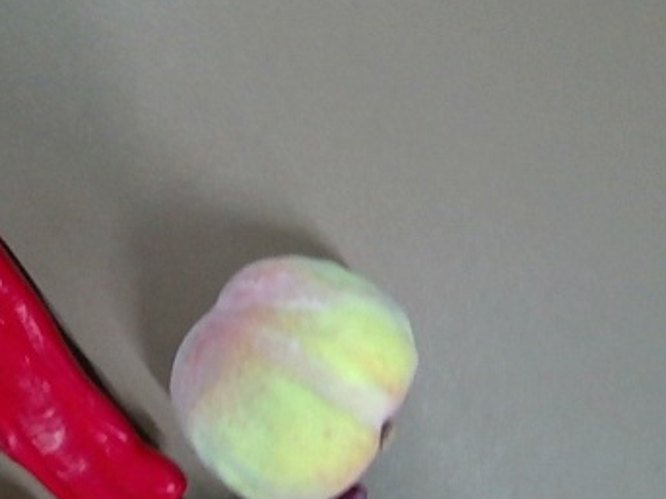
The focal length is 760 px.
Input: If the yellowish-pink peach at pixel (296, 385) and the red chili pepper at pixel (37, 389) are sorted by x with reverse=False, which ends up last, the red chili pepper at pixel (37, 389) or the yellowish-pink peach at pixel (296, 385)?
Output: the yellowish-pink peach
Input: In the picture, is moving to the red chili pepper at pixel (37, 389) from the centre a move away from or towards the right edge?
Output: away from
